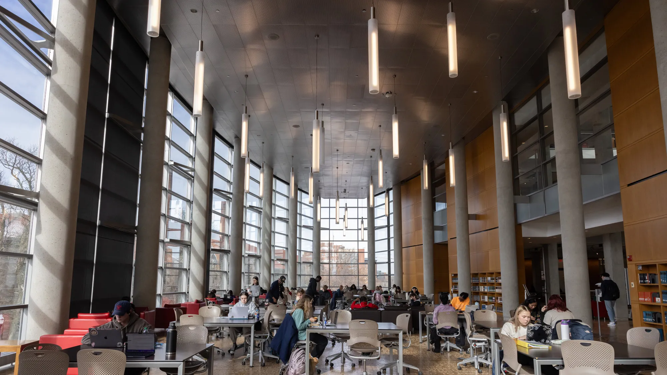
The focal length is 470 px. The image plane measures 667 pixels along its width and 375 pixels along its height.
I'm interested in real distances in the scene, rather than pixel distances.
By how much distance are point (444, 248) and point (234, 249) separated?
1170 cm

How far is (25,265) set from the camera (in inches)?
309

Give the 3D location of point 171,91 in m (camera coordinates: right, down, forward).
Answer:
(-4.99, -2.98, 14.42)

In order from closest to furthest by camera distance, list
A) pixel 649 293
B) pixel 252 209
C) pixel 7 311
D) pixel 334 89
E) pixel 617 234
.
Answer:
pixel 7 311
pixel 649 293
pixel 334 89
pixel 617 234
pixel 252 209

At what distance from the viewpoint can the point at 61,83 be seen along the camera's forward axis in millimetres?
7211

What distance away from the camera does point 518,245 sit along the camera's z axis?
1591 cm

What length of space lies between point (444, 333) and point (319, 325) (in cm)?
321

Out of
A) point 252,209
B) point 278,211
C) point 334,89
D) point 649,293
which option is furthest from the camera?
point 278,211

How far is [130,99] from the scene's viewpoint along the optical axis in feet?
37.6

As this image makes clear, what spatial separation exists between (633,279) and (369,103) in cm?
847

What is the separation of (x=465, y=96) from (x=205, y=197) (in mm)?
8635

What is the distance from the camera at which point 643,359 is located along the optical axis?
4496mm

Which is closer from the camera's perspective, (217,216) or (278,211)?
(217,216)

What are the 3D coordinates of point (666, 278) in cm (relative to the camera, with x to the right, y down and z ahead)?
(582, 160, 815)

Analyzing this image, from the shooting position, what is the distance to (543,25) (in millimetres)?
10141

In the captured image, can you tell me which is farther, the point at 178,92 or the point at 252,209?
the point at 252,209

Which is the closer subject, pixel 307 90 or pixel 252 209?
pixel 307 90

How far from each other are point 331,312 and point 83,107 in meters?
5.44

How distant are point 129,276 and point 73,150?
16.5ft

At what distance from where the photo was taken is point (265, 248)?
23.2 meters

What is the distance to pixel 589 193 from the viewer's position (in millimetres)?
11609

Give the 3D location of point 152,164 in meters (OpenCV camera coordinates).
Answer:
(-4.16, -0.52, 10.73)

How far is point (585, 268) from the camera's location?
10070 mm
